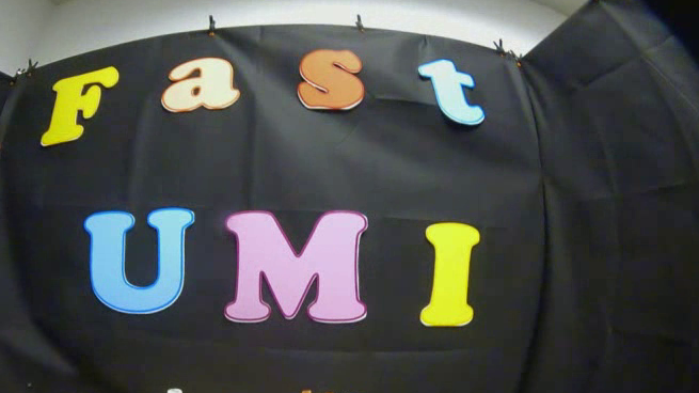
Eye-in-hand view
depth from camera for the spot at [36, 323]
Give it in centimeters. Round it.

Looks like 64 cm.

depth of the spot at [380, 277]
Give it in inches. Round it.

It's roughly 32 in from the lens.

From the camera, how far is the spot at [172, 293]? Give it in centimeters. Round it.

72 cm.

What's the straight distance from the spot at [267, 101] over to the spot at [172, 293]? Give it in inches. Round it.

Just about 24 in.

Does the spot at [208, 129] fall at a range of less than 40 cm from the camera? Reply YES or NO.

NO

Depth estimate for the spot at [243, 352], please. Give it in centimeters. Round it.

About 70 cm.

